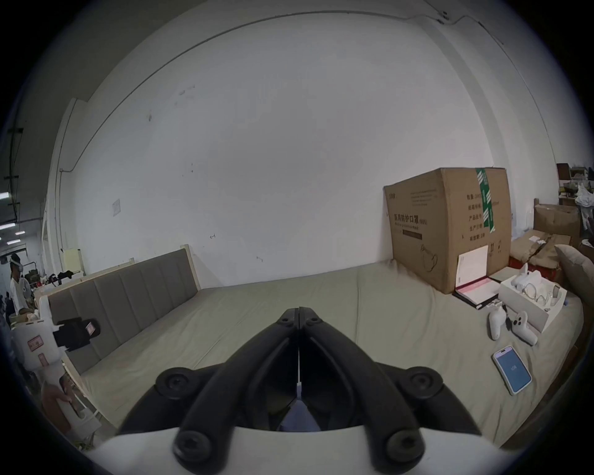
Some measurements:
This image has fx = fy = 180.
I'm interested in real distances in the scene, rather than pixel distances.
the spot at x=256, y=319 distance from the spot at x=175, y=254: 82.6 centimetres.
camera proximity the spot at x=256, y=319 vs the spot at x=206, y=195: The spot at x=256, y=319.
the spot at x=302, y=263 → the spot at x=319, y=207 length: 39.1 centimetres.
